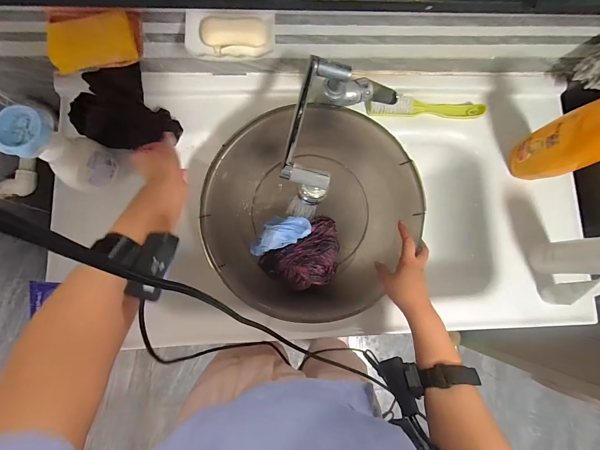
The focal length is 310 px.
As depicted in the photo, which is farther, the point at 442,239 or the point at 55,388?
the point at 442,239

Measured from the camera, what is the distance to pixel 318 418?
0.333 m

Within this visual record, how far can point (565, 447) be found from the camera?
4.190ft

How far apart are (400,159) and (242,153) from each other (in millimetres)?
279

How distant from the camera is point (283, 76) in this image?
0.600 meters

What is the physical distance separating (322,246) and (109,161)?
0.417m

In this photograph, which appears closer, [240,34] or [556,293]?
[240,34]

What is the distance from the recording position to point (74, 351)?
270mm

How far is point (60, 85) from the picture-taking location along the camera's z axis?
58.7 cm

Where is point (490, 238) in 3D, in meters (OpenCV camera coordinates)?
(0.388, 0.028, 0.625)

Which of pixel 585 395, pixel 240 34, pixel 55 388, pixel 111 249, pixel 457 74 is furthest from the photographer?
pixel 585 395

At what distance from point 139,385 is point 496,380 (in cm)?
141.2

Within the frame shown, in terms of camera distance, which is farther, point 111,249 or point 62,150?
point 62,150

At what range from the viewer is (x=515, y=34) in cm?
51.4

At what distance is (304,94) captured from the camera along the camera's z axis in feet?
1.463

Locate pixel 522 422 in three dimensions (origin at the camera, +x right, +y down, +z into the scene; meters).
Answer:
(0.948, 0.841, 1.309)

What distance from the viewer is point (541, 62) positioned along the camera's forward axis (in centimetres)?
60.2

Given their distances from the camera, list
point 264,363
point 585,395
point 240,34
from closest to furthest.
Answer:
point 240,34, point 264,363, point 585,395

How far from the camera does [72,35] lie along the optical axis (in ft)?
1.365

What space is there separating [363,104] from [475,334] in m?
0.834

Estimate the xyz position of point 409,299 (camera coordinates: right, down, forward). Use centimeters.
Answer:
(16.5, 11.1, 46.1)

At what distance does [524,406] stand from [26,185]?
1.875m

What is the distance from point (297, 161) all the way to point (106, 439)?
1000 millimetres
